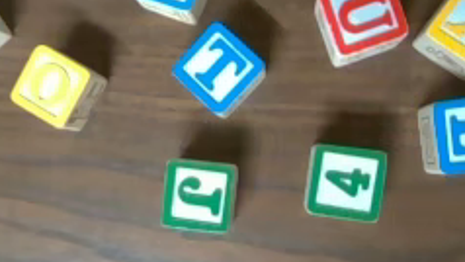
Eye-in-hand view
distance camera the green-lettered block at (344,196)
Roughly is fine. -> Maybe 0.27 m.
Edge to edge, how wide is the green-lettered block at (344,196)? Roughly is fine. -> 0.03 m or so.
